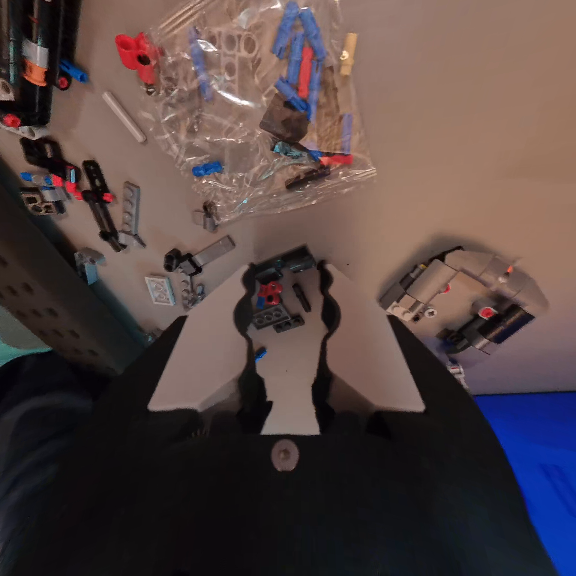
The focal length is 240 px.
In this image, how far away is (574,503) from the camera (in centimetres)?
12.6

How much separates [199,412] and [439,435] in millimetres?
59

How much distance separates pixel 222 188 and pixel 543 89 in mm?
146

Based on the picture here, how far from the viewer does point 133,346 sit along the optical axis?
0.677ft

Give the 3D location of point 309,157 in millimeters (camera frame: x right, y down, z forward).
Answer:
(10, -65, 119)

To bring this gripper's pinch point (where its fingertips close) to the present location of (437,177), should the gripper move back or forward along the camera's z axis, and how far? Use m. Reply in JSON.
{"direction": "back", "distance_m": 0.034}

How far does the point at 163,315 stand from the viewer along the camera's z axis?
7.93 inches

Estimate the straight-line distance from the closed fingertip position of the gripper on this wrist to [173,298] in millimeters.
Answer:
97

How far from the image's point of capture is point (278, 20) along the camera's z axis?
0.09 meters

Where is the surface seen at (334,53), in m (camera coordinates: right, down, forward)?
(0.019, -0.095, 0.098)

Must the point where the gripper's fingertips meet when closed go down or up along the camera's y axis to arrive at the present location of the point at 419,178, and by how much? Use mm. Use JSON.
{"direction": "up", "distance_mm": 39}

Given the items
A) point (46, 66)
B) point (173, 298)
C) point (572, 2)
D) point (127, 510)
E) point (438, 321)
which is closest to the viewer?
point (127, 510)

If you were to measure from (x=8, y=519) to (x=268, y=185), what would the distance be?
27.0cm

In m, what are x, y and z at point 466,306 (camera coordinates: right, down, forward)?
(0.114, 0.012, 0.154)

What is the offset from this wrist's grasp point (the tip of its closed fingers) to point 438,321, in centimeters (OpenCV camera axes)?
(10.1, 3.7, 1.1)

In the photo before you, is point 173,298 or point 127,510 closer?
point 127,510

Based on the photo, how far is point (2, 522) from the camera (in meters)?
0.16

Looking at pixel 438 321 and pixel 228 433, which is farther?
pixel 438 321

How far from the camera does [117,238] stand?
0.16 meters

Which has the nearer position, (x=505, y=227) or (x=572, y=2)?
(x=572, y=2)

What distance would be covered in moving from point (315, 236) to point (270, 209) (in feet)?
0.10

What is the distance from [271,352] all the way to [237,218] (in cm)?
11.6

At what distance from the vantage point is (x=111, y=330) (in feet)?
0.64

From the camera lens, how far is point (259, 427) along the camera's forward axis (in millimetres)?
260

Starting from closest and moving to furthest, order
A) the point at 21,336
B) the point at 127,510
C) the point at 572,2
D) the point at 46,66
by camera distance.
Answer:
the point at 127,510 → the point at 572,2 → the point at 46,66 → the point at 21,336

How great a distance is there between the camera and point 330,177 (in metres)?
0.12
